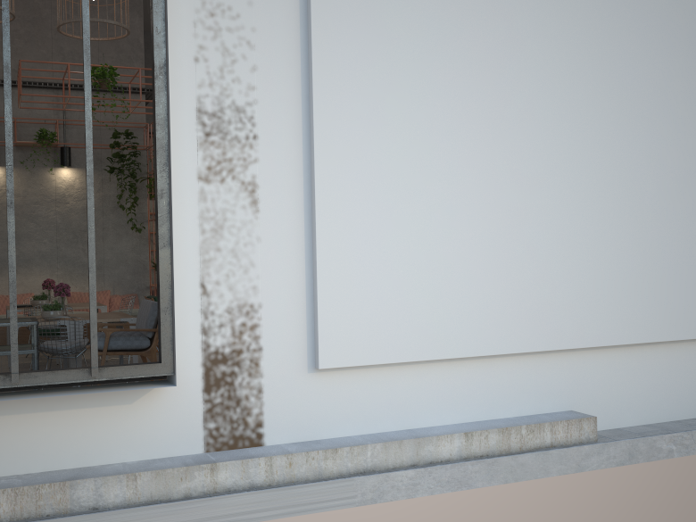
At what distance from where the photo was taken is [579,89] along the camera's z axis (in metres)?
6.54

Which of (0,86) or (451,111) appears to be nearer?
(451,111)

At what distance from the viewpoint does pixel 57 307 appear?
349 inches

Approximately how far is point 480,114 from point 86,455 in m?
3.77

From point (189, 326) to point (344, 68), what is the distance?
2133mm

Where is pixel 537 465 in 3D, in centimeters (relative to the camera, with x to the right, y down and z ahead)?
(143, 154, 602)

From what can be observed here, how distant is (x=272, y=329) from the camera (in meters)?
5.53

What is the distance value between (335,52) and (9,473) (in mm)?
3544

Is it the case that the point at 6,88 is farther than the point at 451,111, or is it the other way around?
the point at 451,111

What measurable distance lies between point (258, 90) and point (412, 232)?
5.02 ft

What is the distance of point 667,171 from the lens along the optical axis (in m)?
6.92

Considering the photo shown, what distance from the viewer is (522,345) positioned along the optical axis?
631cm

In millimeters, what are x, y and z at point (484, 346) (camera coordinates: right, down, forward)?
(1049, 662, 6157)

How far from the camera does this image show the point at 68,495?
15.4 feet

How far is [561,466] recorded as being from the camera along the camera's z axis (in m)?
6.11

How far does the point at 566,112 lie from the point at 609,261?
129 centimetres

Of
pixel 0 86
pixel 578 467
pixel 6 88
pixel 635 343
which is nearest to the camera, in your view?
pixel 6 88

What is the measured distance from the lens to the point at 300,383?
561 cm

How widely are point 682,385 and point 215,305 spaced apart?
4287 mm

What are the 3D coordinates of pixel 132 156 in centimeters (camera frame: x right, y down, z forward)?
(-393, -190, 1429)

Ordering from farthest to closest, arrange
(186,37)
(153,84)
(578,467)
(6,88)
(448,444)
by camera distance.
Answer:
(578,467), (448,444), (186,37), (153,84), (6,88)

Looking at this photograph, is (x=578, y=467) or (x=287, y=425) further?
(x=578, y=467)

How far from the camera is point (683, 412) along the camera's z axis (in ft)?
23.3
